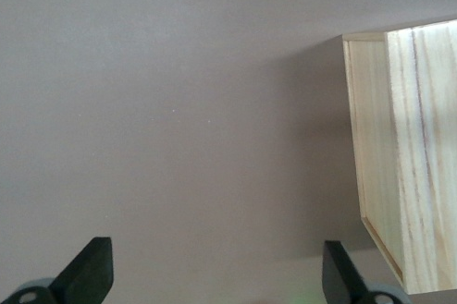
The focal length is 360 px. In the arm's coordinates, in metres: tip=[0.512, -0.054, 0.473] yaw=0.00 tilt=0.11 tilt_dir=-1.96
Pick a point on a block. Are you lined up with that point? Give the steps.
Block: at (442, 91)
Spot straight below the gripper: (246, 109)
Error right in the picture: about 0.232 m
Error up in the picture: about 0.048 m
Picture right, in the arm's axes = (cos(yaw), sin(yaw)) = (cos(0.00), sin(0.00)) = (1.000, 0.000)
Picture up, in the arm's axes = (-sin(yaw), cos(yaw)) = (0.000, 1.000)
Move = error right * picture right + error up * picture up = 0.232 * (1.000, 0.000) + 0.048 * (0.000, 1.000) = (0.232, 0.048) m
New position = tip + move = (0.512, -0.054) + (0.232, 0.048) = (0.744, -0.006) m
Length of the move = sqrt(0.232^2 + 0.048^2) = 0.237 m
Lined up (within 0.02 m)? 0.237 >= 0.02, so no
